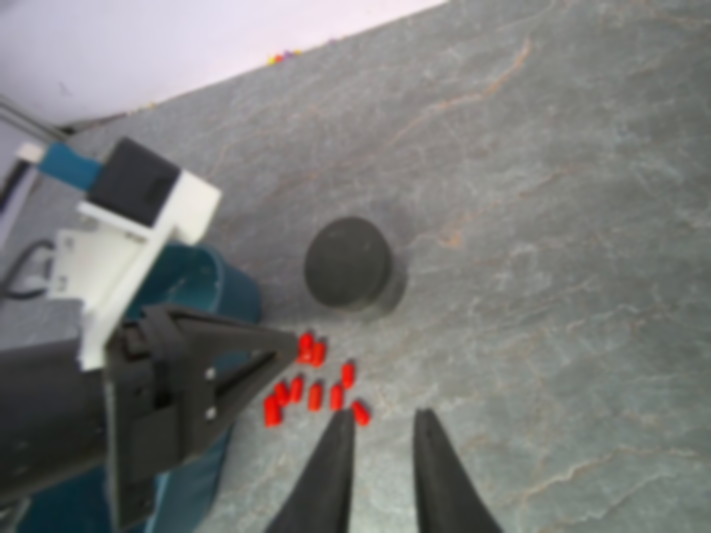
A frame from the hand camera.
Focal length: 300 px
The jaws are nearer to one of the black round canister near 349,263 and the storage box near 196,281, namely the black round canister.
